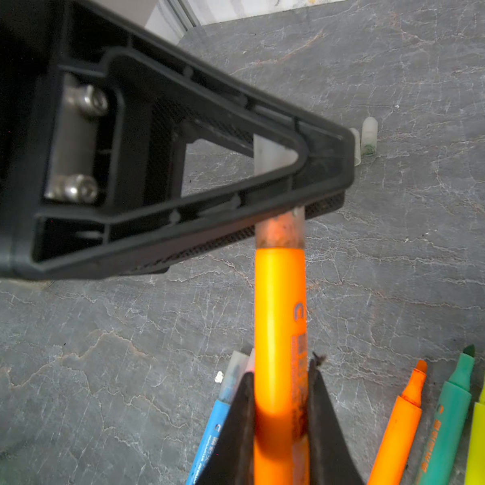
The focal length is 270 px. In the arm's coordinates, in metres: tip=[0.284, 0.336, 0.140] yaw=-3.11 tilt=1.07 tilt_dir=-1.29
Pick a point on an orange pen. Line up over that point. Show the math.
Orange pen: at (279, 258)
Spot straight below the gripper: (277, 389)
Gap right in the picture ~ 0.017 m
Gap up in the picture ~ 0.027 m
Picture right, in the arm's axes = (cos(yaw), sin(yaw)) = (cos(-3.11), sin(-3.11)) = (-1.000, -0.032)
Picture up, in the arm's axes = (-sin(yaw), cos(yaw)) = (0.032, -1.000)
Move = gap right * picture right + gap up * picture up = 0.017 * (-1.000, -0.032) + 0.027 * (0.032, -1.000) = (-0.016, -0.028) m
Target = tip + move = (0.284, 0.336) + (-0.016, -0.028) = (0.268, 0.308) m
Distance to move = sqrt((-0.016)**2 + (-0.028)**2) = 0.032 m
Lined up already (within 0.02 m)? 0.032 >= 0.02, so no
